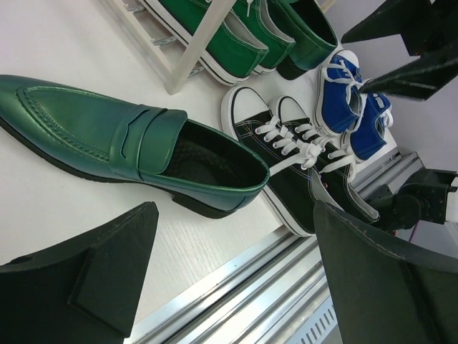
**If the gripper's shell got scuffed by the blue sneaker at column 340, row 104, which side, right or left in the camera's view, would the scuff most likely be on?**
right

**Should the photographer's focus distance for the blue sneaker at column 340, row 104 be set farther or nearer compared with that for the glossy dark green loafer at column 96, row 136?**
farther

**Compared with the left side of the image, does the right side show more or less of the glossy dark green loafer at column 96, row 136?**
less

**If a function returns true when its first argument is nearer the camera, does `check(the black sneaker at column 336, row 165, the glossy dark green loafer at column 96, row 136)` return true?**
no

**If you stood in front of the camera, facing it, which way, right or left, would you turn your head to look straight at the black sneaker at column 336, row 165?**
left

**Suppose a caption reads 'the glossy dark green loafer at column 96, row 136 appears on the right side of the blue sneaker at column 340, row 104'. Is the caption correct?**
no

